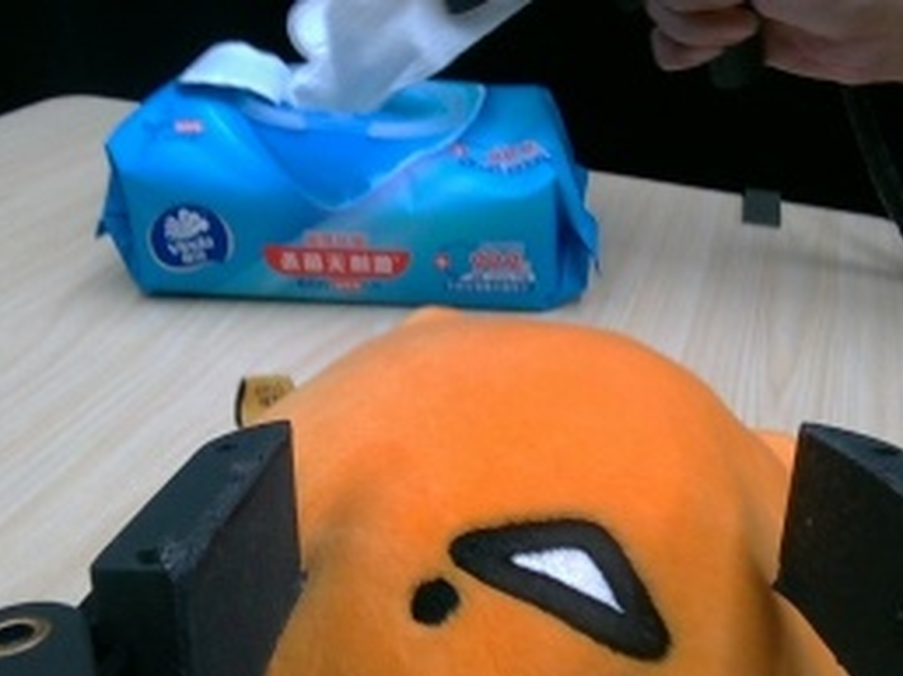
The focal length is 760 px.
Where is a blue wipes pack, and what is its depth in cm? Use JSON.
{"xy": [407, 201], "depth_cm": 30.7}
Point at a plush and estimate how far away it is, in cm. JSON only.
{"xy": [551, 674], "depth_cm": 7.8}
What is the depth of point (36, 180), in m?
0.442
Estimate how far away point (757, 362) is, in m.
0.314
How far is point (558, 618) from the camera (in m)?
0.080
